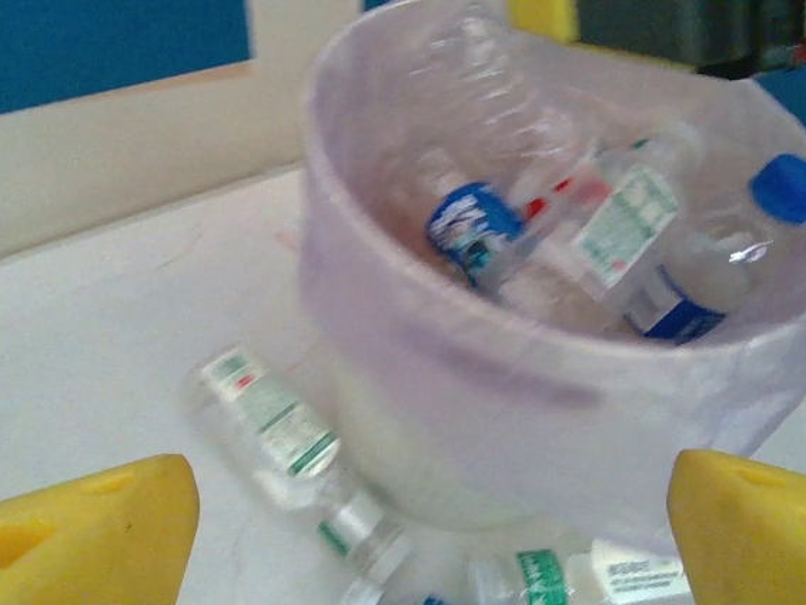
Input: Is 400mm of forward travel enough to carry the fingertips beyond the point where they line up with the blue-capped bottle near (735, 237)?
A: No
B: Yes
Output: B: Yes
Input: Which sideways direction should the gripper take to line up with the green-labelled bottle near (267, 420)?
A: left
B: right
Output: A: left
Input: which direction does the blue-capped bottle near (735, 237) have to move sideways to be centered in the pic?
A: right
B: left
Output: B: left
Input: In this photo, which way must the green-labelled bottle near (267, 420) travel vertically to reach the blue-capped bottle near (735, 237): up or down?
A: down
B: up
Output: B: up
